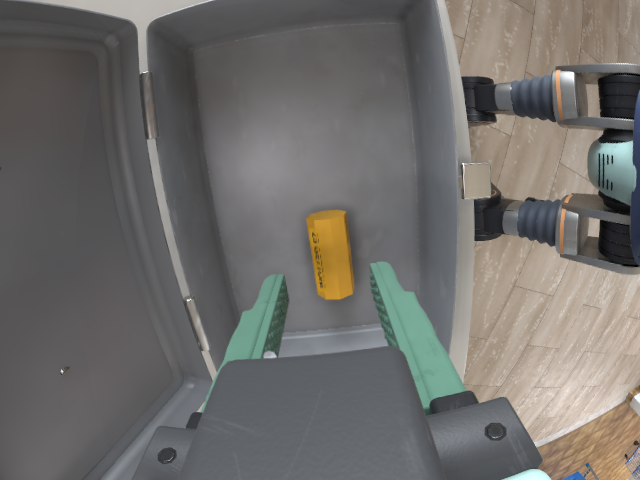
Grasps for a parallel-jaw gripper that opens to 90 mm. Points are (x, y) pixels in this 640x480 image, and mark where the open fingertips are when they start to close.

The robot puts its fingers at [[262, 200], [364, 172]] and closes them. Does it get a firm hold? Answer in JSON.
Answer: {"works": false, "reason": "misses"}

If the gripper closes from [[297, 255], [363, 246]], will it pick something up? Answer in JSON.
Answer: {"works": true}

